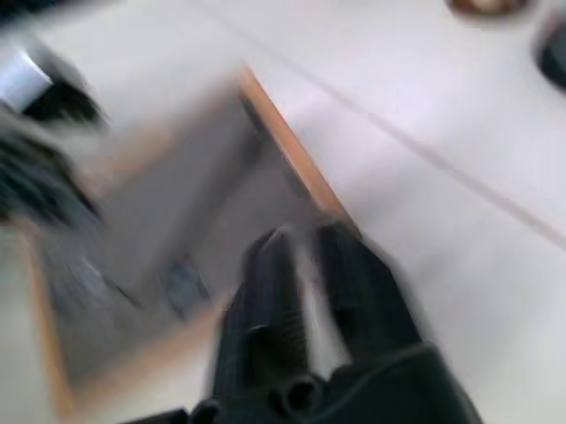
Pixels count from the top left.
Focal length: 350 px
Q1. is the surface at (62, 268) further away than 0.1 metres from cam
A1. Yes.

Q2. Is the surface at (60, 303) set back farther from the camera than the surface at (321, 201)?
A2. Yes.

Q3. How far away does the surface at (41, 319) sit from the point where this was shot?
A3. ~0.183 metres.

Q4. Can you measure the surface at (263, 334) to the surface at (397, 310)?
A4. ~0.026 metres.

Q5. What's the range from the camera to the surface at (263, 334)?
A5. ~0.069 metres.

Q6. Range to the surface at (51, 280)?
A6. ~0.192 metres.

